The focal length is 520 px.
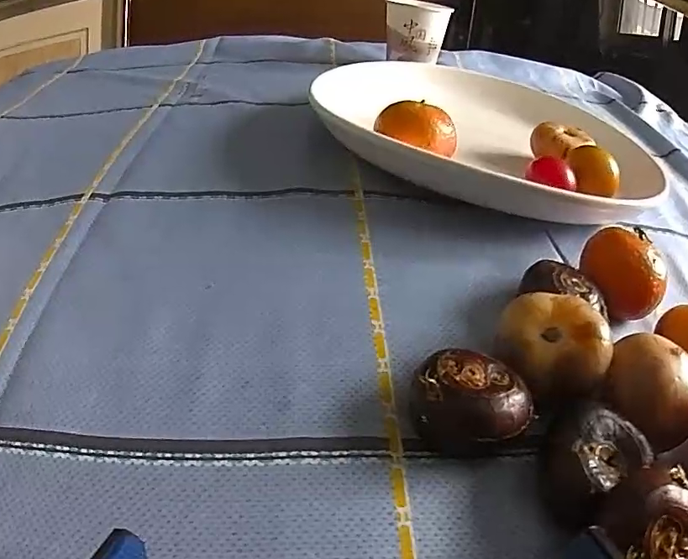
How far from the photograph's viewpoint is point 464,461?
0.516 ft

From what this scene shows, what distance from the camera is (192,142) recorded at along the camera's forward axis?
341 mm

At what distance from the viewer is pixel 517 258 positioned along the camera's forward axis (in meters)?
0.26

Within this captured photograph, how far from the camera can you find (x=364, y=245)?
0.819ft

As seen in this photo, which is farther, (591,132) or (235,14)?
(235,14)

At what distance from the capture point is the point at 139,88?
45.2 cm

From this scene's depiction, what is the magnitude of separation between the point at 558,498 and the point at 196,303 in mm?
155

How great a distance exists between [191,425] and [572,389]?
130 mm

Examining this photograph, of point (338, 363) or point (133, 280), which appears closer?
point (338, 363)

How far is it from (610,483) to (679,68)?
5.332 feet

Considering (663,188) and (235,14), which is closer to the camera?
(663,188)

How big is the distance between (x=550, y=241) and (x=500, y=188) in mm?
52

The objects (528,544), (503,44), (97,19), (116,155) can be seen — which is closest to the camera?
(528,544)

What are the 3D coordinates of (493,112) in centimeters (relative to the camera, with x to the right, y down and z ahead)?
(12.8, -15.3, 43.0)

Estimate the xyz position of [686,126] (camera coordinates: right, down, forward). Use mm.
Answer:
(457, -238, 577)

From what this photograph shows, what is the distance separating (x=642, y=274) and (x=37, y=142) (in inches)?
16.18

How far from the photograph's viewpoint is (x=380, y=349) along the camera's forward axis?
0.20 meters

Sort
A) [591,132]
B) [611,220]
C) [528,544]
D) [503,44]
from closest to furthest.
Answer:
1. [528,544]
2. [611,220]
3. [591,132]
4. [503,44]

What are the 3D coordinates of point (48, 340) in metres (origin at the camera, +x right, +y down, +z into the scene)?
(-0.120, 0.019, 0.186)

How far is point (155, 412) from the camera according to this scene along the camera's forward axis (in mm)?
163

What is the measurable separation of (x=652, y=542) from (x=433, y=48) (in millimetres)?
523

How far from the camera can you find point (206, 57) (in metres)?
0.55

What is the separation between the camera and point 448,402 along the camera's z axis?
154 mm
